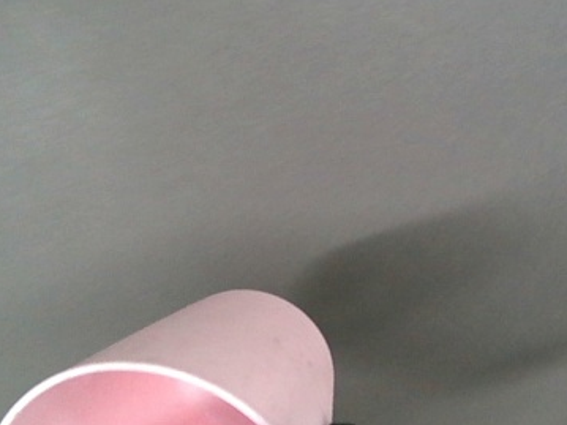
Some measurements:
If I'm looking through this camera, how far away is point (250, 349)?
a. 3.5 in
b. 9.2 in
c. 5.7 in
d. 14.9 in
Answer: c.
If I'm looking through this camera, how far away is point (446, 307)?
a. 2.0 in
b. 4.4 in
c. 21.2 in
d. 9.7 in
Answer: d.
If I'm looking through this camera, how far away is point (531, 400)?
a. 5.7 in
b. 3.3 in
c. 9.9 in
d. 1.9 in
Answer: c.
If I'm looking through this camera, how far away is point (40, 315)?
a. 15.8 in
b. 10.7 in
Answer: b.
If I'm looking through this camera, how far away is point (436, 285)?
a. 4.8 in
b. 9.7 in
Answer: b.
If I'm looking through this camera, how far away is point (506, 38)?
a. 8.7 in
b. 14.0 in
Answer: a.
